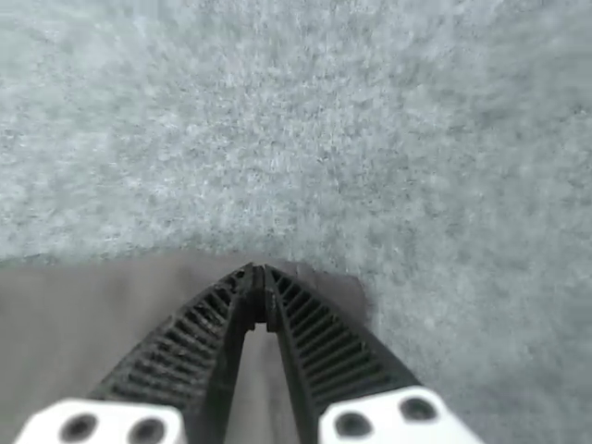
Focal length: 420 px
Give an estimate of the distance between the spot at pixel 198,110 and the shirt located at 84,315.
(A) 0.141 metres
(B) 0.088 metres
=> B
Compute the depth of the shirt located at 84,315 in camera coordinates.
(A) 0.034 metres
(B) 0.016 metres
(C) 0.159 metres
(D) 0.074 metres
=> C
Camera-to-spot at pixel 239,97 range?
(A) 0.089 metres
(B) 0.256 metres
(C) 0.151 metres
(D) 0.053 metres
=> C
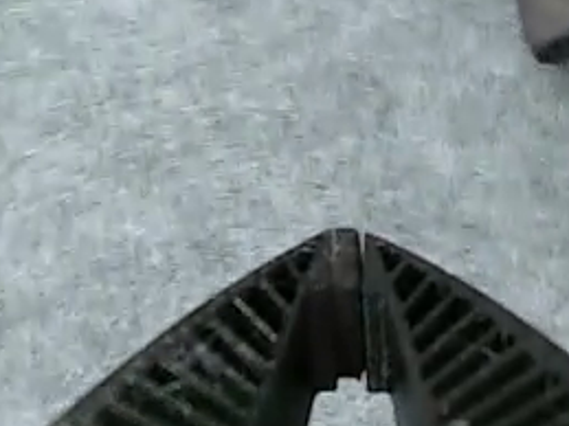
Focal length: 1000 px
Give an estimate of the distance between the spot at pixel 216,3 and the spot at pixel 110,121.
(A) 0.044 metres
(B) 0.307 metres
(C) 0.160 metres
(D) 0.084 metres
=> A
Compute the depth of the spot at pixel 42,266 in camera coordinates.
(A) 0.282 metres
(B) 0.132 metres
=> A
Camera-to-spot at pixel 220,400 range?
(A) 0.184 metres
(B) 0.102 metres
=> B
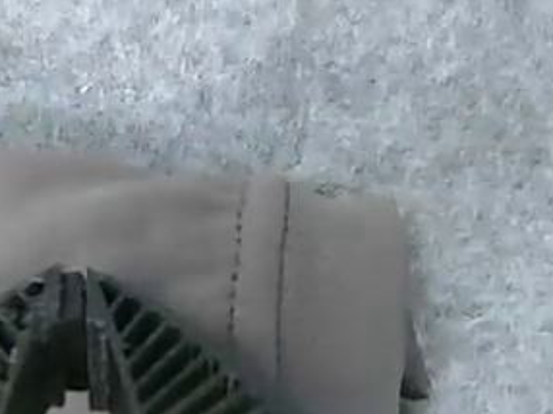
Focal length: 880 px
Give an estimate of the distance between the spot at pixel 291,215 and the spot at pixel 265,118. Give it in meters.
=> 0.019 metres
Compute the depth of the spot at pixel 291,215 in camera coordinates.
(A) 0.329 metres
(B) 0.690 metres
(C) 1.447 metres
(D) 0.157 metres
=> D
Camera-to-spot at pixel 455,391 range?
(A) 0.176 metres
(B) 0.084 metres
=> A
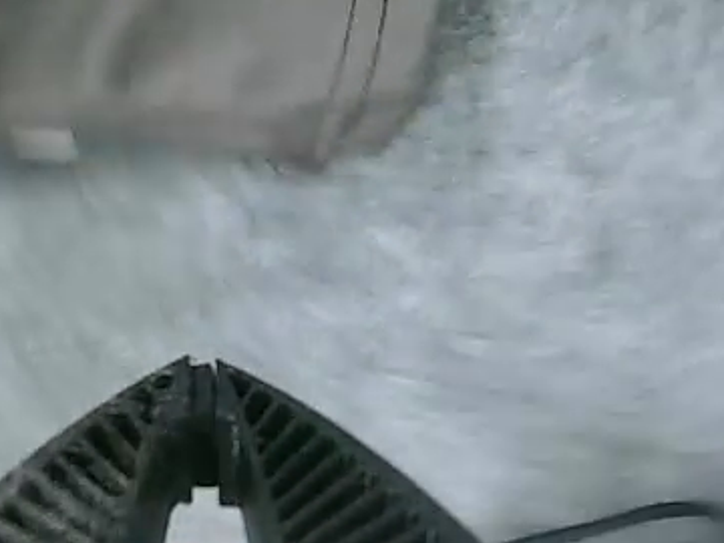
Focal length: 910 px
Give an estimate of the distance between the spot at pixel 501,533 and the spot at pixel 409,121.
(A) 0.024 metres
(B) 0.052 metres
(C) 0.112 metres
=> C
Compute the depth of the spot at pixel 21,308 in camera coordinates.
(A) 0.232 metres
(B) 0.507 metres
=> A
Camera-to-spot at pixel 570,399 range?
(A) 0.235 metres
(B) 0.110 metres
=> A
